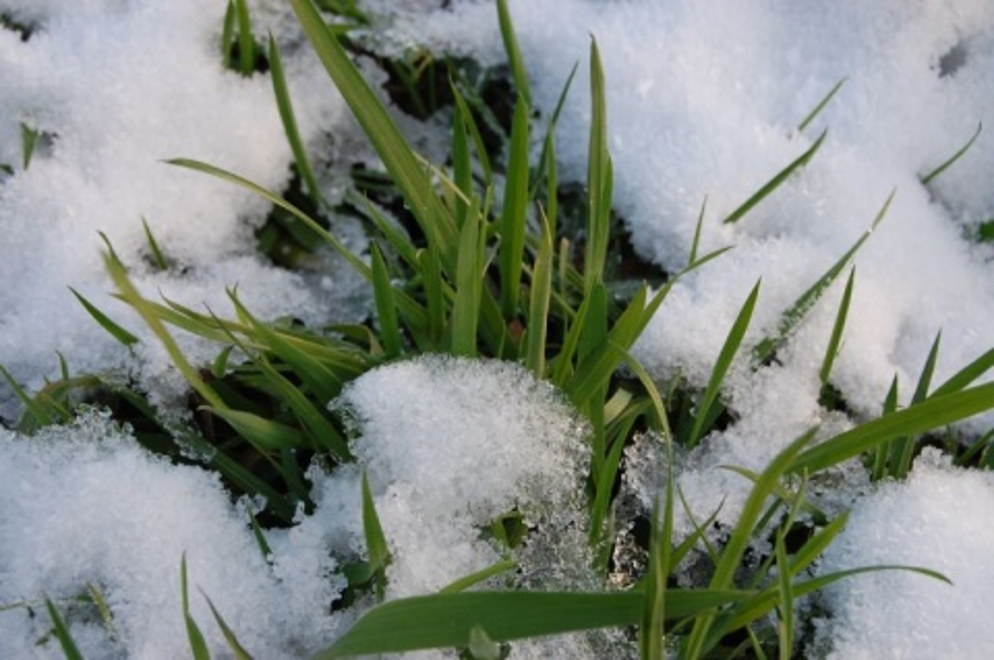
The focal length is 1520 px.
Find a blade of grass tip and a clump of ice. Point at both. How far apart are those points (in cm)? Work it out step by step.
Blade of grass tip: at (597, 176), depth ≈ 45.3 cm
Clump of ice: at (469, 466), depth ≈ 42.8 cm
Difference across the image ≈ 9.2 cm
Depth difference = 45.3 − 42.8 = 2.5 cm
Straight-line distance = √(difference across the image² + depth difference²) = √(9.2² + 2.5²) = 9.5 cm
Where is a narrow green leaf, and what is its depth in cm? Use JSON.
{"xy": [514, 212], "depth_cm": 45.1}
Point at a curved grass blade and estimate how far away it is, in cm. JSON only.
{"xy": [775, 181], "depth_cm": 49.3}
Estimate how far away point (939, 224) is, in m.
0.531
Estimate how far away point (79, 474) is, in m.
0.441
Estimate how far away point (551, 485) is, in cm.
43.0
